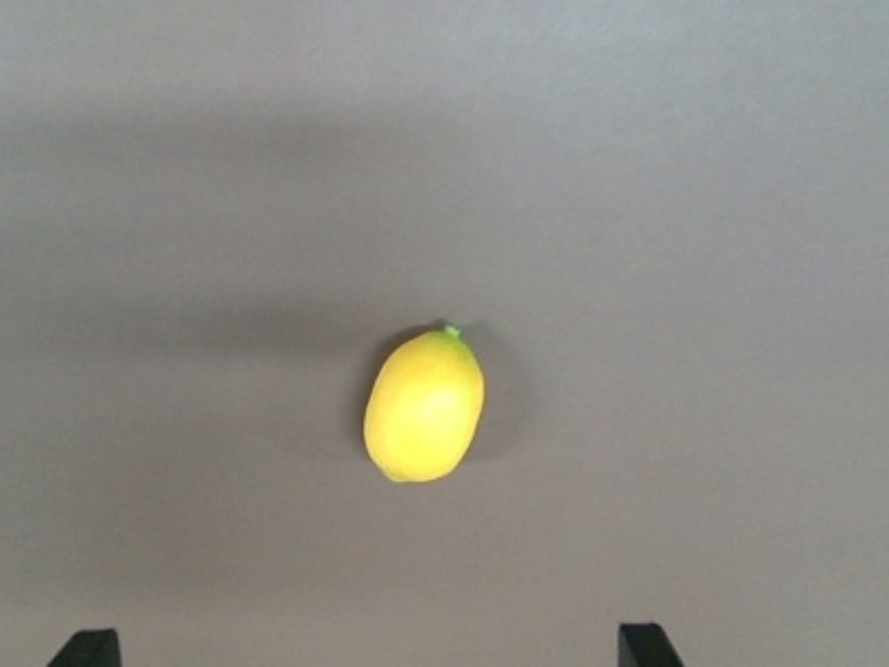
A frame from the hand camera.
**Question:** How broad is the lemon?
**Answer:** I'd put it at 0.063 m.

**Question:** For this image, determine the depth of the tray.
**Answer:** I can't tell, because I don't see any tray.

